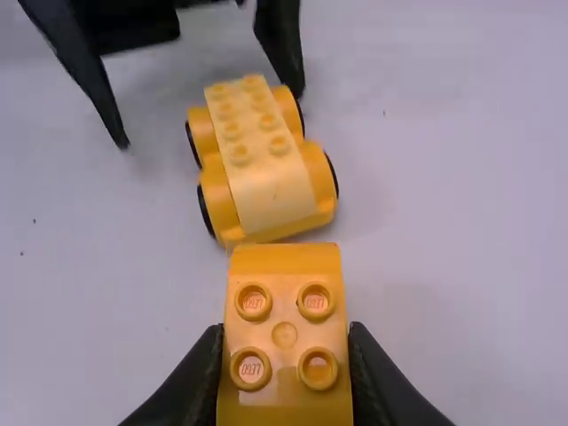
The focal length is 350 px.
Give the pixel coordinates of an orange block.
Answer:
(284, 267)

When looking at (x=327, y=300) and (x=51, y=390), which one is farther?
(x=51, y=390)

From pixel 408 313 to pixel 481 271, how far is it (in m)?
0.04

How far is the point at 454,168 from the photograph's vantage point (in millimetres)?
179

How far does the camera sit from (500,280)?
142 mm

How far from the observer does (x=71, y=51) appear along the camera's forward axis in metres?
0.15

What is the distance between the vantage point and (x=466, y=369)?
4.86 inches

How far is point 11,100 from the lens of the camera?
10.14 inches

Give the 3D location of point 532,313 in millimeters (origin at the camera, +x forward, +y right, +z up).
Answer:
(133, 96, -37)

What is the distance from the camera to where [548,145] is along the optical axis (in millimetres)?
183

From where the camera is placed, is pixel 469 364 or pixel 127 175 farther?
pixel 127 175

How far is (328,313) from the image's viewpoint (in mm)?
87

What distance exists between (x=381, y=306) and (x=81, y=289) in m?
0.13

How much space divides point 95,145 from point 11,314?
0.11 m

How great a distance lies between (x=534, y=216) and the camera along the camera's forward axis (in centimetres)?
15.8

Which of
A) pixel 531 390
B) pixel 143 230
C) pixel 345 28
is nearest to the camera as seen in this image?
pixel 531 390

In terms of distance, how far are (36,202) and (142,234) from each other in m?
0.07

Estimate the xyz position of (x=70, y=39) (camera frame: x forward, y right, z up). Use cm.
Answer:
(15.1, -9.4, 7.8)
